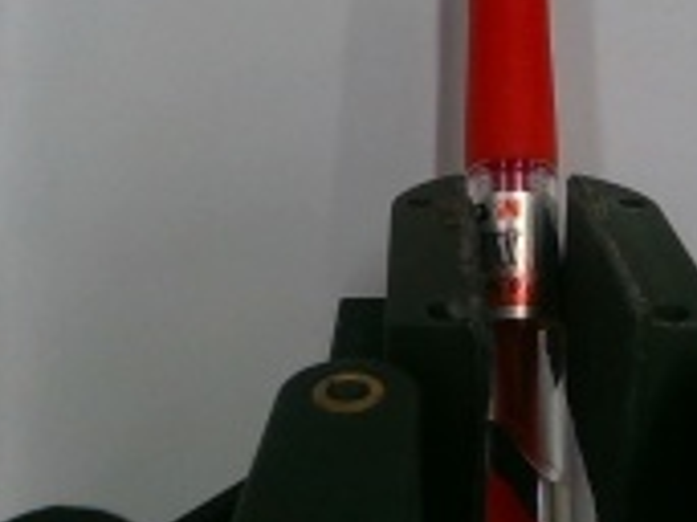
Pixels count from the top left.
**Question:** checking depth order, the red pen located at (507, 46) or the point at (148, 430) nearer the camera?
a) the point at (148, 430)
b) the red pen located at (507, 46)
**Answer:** b

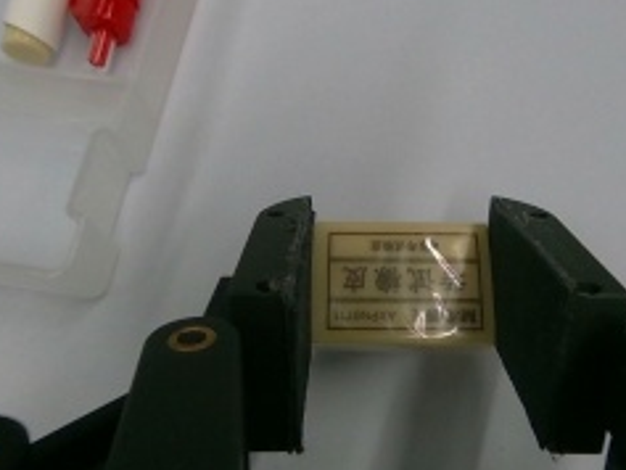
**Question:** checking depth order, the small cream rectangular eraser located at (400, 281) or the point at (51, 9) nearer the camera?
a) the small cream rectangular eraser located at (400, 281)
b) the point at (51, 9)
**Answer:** a

